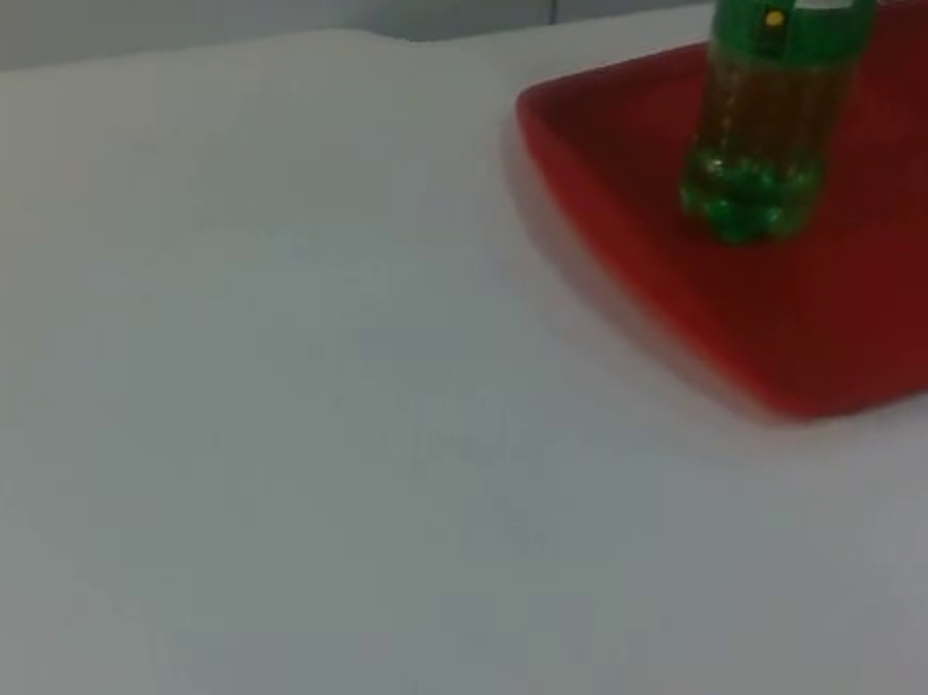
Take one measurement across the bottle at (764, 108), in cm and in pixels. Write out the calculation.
True span ≈ 5.8 cm
Endpoints: (703, 97), (837, 123)
Span in the image = √((837 − 703)² + (123 − 97)²) = 136 px
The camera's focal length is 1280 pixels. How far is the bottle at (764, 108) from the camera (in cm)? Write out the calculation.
Distance from the camera = focal length × true span ÷ span in the image = 1280 × 5.8 ÷ 136 = 54.6 cm
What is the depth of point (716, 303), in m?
0.574
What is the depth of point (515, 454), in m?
0.530
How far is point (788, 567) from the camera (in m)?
0.490
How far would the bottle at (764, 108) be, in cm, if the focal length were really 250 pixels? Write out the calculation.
Distance from the camera = focal length × true span ÷ span in the image = 250 × 5.8 ÷ 136 = 10.7 cm
